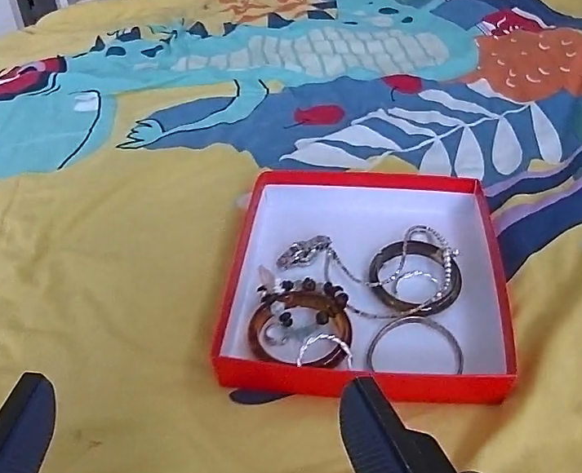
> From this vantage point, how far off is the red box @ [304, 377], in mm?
Estimated at 315 millimeters.
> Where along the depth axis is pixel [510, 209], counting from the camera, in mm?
The camera is 437 millimeters from pixel [510, 209].
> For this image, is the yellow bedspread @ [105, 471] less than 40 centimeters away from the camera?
yes
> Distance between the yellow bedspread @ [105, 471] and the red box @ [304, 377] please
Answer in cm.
About 14.3 centimeters apart.
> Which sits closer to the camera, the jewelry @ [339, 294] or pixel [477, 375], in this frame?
Going with pixel [477, 375].
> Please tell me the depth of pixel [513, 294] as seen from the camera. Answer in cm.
Around 37.0 centimeters.
